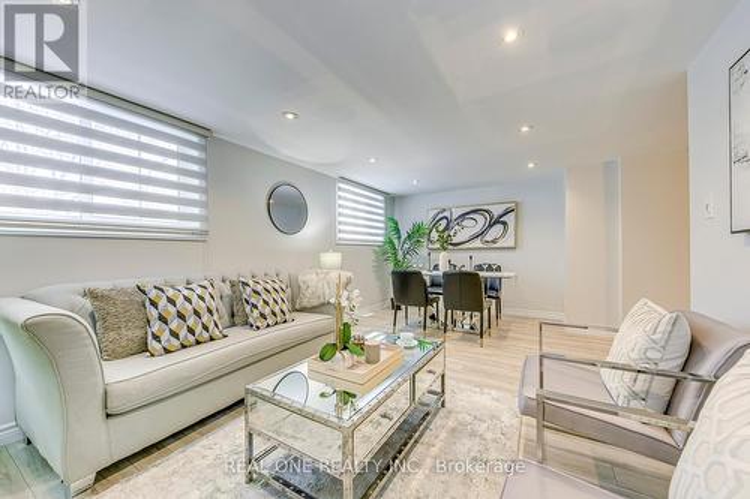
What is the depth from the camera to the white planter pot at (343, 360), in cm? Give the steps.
Edge pixels: (328, 361), (354, 361)
Real size across the line of sight: about 14.0 cm
Apparent size = 354 - 328 = 26 px
Focal length: about 300 px
Depth = focal length * real size / apparent size = 300 * 14.0 / 26 = 161.5 cm
